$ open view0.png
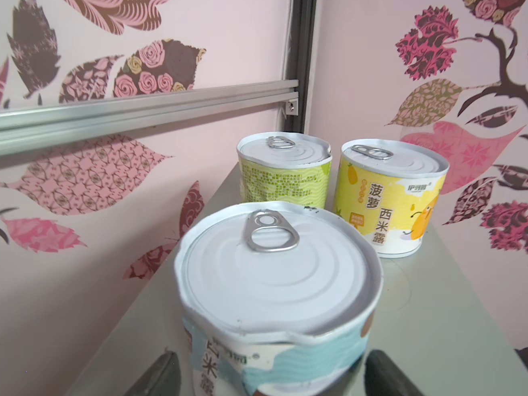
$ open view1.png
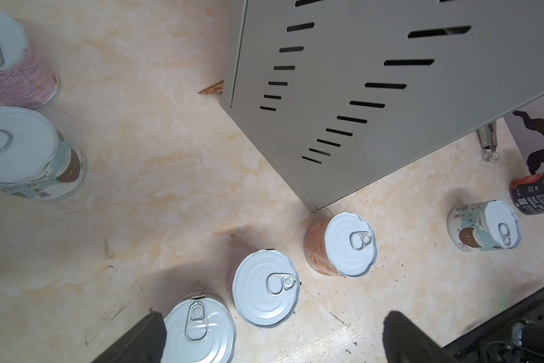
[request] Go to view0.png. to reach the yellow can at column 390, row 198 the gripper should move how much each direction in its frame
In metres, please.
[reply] Relative to the gripper's fingertips, the yellow can at column 390, row 198 is positioned 0.083 m to the right, 0.016 m up and 0.103 m forward.
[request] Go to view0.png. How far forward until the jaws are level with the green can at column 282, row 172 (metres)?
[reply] The forward offset of the green can at column 282, row 172 from the gripper's fingertips along the gripper's pointing direction is 0.110 m.
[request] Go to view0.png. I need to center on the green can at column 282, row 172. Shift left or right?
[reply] In the photo, the green can at column 282, row 172 is found to the right of the gripper.
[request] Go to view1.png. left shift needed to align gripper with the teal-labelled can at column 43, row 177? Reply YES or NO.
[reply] YES.
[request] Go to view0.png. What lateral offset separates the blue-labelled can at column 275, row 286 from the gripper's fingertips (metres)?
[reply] The lateral shift required before the jaws line up with the blue-labelled can at column 275, row 286 is 0.003 m to the right.
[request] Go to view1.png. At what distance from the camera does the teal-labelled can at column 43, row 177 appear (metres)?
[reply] The estimated depth of the teal-labelled can at column 43, row 177 from the camera is 0.227 m.
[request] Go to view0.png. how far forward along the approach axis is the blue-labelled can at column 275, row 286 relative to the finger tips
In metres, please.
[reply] In the gripper's forward direction, the gap from the tips to the blue-labelled can at column 275, row 286 measures 0.008 m.
